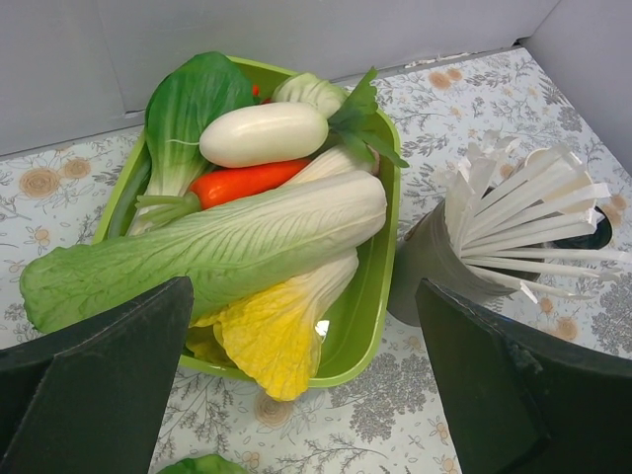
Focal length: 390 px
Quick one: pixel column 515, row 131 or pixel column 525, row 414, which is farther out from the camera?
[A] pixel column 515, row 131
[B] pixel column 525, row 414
A
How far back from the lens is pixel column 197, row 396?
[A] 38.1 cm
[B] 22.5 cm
A
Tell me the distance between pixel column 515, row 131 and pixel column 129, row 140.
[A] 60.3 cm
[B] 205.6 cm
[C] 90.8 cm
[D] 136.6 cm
A
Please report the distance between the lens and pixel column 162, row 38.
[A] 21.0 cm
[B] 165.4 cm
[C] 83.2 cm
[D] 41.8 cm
D
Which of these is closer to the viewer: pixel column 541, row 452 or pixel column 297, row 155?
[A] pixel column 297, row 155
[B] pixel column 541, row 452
B
